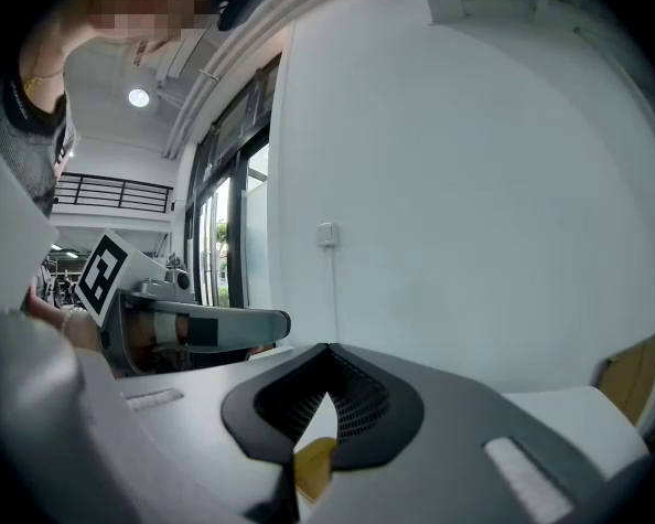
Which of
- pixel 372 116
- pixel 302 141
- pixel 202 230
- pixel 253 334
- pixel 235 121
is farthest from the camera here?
pixel 202 230

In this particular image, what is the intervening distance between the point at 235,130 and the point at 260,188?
4.321ft

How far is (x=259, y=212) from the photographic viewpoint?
4.934ft

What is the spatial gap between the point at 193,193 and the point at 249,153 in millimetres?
2020

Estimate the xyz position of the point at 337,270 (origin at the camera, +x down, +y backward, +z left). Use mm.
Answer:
(33, -625, -39)

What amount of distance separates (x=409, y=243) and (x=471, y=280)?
213 mm

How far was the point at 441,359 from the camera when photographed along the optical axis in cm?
40.3

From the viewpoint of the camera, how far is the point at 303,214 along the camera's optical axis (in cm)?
71.9

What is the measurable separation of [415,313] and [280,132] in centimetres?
114.1

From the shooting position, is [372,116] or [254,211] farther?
[254,211]

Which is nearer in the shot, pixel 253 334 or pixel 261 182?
pixel 253 334

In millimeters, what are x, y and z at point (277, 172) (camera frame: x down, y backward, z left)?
(-479, -818, 271)

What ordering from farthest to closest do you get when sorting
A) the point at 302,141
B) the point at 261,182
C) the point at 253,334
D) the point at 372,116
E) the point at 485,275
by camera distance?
the point at 261,182 > the point at 302,141 > the point at 372,116 > the point at 485,275 > the point at 253,334

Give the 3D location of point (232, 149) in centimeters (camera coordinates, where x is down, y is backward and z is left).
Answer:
(-141.7, -171.6, 120.6)

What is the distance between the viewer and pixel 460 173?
0.39m

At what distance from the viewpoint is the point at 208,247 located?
2.20 m

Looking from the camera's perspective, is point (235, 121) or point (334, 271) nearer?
point (334, 271)

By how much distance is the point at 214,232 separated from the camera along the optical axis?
218.0 centimetres

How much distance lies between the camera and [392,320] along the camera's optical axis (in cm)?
50.5

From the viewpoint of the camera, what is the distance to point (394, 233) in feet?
1.67

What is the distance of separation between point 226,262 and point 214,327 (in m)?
1.87

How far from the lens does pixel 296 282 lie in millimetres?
739

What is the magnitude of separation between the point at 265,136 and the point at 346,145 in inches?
54.77
